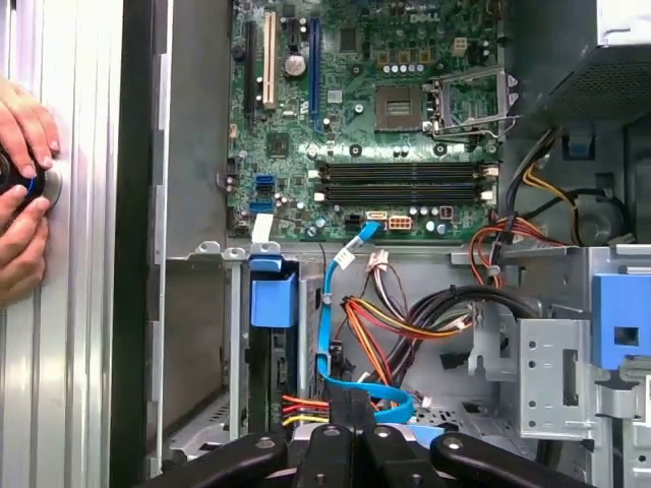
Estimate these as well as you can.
* **nearest to cam (point (265,333)|point (335,22)):** point (265,333)
* **point (132,86) depth beyond point (324,464):** 0.126 m
* **point (471,433) vs point (238,450) closest:** point (238,450)
* **estimated 3D distance, point (132,86) to point (265,333):** 0.158 m
* **point (472,380) depth from viewpoint:** 0.361 m
* **Distance (point (324,464), point (471,433)):** 0.251 m
* **real distance point (335,22) to point (238,450):** 0.377 m
